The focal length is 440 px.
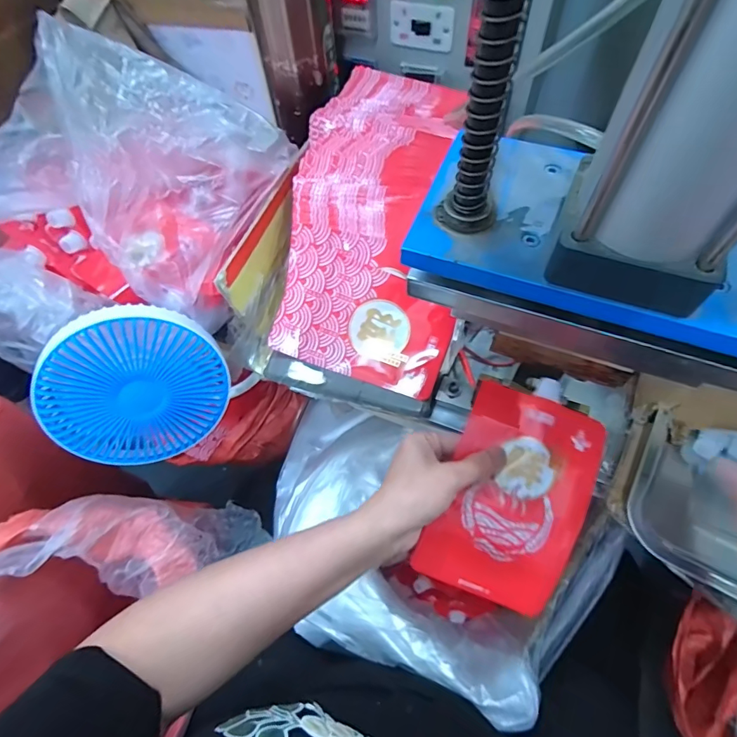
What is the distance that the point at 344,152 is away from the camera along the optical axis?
0.48m

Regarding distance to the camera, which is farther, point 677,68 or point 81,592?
point 81,592

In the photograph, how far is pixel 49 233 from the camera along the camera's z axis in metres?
0.51

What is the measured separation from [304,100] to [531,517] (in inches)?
20.64

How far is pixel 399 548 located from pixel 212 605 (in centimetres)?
13.5

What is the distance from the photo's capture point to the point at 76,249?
1.702 feet

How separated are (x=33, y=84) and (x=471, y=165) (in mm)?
452

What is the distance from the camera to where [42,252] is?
51.6 centimetres

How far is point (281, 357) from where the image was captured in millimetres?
464

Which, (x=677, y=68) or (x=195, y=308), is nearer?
(x=677, y=68)

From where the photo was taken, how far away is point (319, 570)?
0.31m

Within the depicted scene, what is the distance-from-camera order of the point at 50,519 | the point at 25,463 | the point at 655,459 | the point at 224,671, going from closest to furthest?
the point at 224,671, the point at 655,459, the point at 50,519, the point at 25,463

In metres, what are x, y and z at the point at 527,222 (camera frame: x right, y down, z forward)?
(0.094, -0.086, 0.259)

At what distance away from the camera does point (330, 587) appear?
31.9 cm

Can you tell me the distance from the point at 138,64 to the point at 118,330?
26.8cm

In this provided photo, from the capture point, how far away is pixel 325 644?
495 mm

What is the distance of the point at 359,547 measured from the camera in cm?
31.4

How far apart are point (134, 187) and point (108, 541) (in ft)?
1.18

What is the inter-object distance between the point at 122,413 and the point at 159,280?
13.5 centimetres

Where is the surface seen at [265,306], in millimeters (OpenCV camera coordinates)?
(-116, -70, 495)

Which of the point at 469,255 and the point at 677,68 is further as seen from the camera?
the point at 469,255

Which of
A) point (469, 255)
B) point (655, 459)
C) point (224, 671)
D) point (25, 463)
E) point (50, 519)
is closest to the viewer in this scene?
point (469, 255)

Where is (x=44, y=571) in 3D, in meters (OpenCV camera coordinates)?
(-0.361, 0.226, 0.490)
